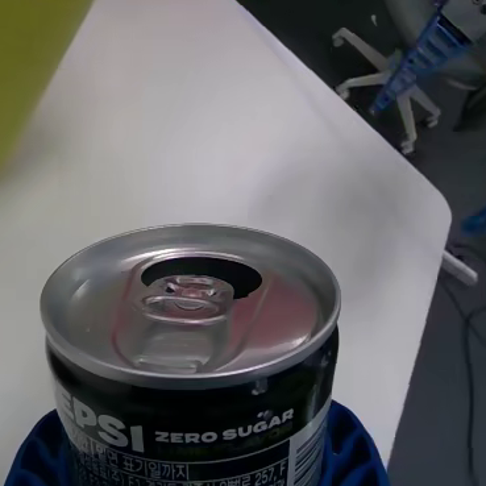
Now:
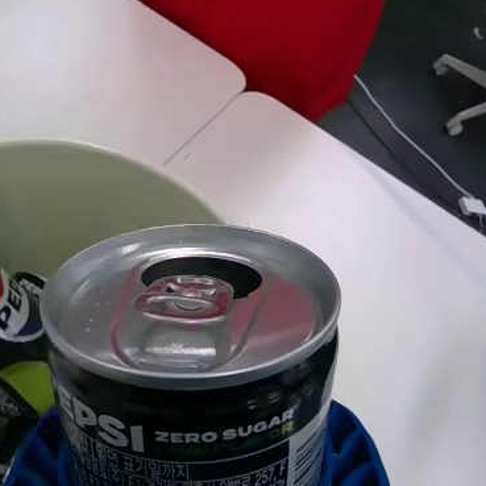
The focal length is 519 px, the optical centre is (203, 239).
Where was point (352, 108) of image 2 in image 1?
hidden
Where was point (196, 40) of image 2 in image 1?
out of view
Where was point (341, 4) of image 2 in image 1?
out of view
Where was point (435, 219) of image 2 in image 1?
[302, 72]
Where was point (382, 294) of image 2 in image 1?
[247, 108]
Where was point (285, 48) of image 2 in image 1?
out of view
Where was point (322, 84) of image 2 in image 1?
out of view
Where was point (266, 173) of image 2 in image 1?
out of view
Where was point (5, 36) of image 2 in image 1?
out of view
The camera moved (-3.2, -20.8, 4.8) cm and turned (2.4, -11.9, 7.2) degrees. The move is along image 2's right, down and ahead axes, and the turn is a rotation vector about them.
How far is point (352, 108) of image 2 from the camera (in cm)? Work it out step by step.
Match in image 1: hidden, so can't triangulate
Depth ≈ 214.5 cm
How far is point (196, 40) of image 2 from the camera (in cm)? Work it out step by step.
Match in image 1: out of view, so can't triangulate
Depth ≈ 73.6 cm
